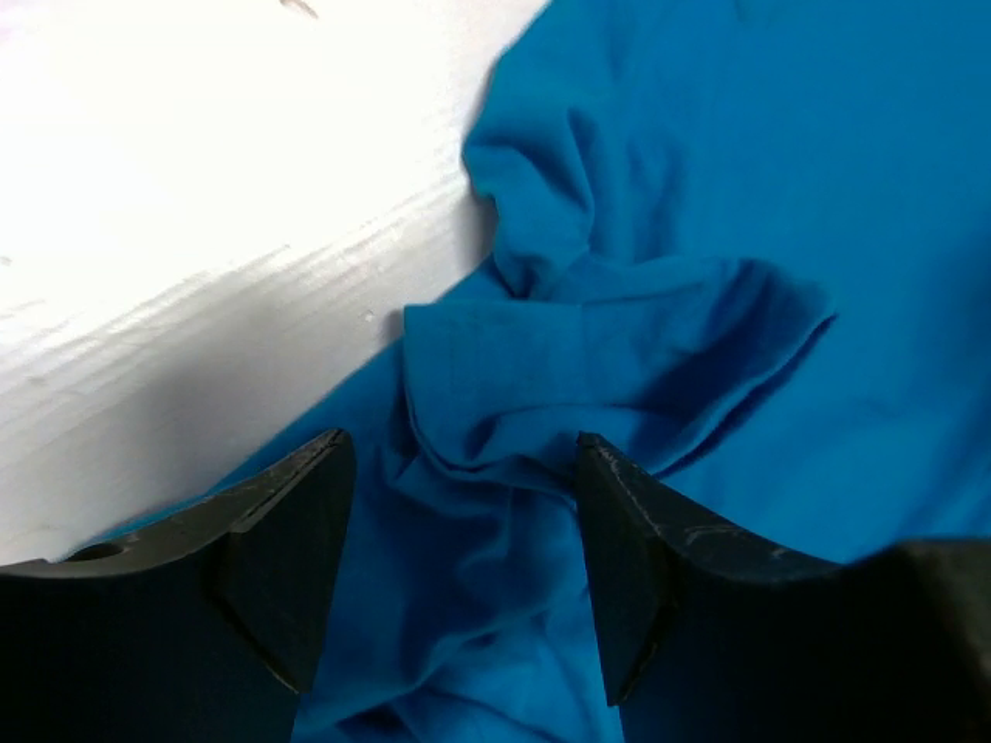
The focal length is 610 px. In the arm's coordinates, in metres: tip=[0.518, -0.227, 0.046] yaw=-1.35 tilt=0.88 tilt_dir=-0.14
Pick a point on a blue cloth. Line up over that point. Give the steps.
Blue cloth: at (678, 155)
Where the gripper would land: (450, 439)
Gap right in the picture ~ 0.076 m
Gap up in the picture ~ 0.081 m
Picture right, in the arm's axes = (cos(yaw), sin(yaw)) = (cos(-1.35), sin(-1.35)) = (0.219, -0.976)
Picture up, in the arm's axes = (-sin(yaw), cos(yaw)) = (0.976, 0.219)
Move = gap right * picture right + gap up * picture up = 0.076 * (0.219, -0.976) + 0.081 * (0.976, 0.219) = (0.096, -0.056) m
Goal = tip + move = (0.518, -0.227) + (0.096, -0.056) = (0.614, -0.283) m
Distance to move = sqrt(0.096**2 + (-0.056)**2) = 0.111 m
Already lined up (within 0.02 m)? 0.111 >= 0.02, so no
